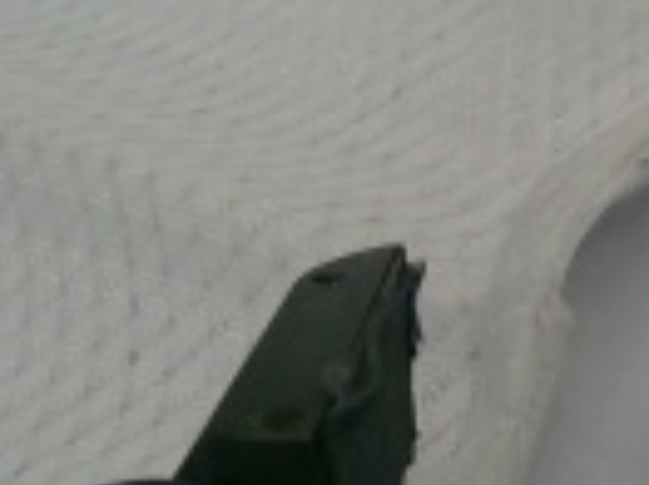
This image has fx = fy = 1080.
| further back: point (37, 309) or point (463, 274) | point (37, 309) |
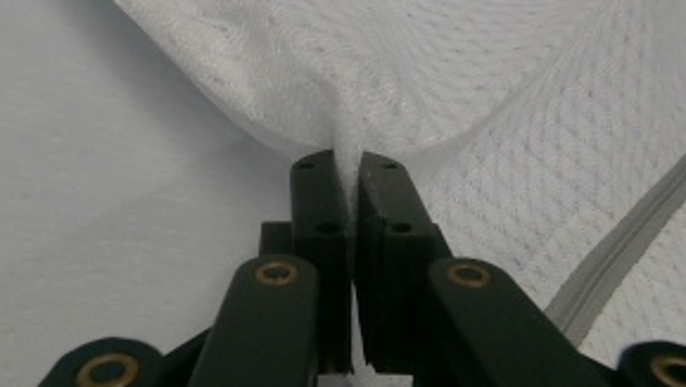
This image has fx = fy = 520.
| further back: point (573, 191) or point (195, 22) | point (573, 191) |
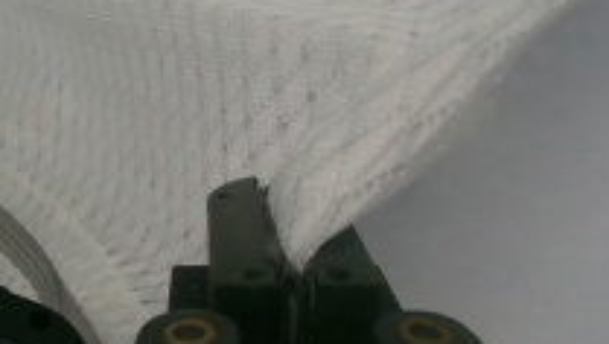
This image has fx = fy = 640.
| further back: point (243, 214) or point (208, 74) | point (208, 74) |
